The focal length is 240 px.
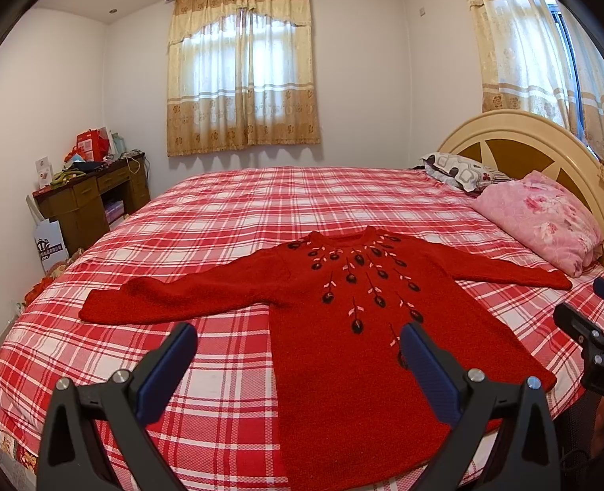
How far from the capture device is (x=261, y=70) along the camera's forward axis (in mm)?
1788

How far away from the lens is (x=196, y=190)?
1.055 m

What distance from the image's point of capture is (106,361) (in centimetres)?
24.1

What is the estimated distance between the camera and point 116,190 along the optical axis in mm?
1811

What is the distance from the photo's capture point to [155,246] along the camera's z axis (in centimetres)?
55.6

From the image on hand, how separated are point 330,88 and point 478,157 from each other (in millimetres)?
1466

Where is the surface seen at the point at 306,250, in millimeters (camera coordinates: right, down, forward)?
(9, 11, 529)

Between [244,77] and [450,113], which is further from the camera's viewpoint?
[244,77]

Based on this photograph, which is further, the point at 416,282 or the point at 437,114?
the point at 437,114

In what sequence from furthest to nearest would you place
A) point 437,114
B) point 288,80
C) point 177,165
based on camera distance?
point 177,165 > point 288,80 > point 437,114

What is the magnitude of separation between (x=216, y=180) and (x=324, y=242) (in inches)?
36.06

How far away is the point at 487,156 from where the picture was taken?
1118mm

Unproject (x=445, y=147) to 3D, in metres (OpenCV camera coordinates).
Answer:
(1.136, -0.778, 1.555)

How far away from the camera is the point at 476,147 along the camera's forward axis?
120.0 centimetres

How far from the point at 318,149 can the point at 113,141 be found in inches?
85.59

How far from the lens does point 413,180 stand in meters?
1.202

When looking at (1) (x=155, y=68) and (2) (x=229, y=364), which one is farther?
(1) (x=155, y=68)

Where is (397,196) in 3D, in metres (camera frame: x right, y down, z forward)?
(0.384, -0.198, 0.908)

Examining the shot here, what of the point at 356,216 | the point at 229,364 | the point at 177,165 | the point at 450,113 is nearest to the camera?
the point at 229,364

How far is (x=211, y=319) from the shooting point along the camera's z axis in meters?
0.348

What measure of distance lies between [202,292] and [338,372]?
26.1 centimetres

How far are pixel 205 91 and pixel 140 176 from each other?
1.072m

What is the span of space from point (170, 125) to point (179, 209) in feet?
5.838
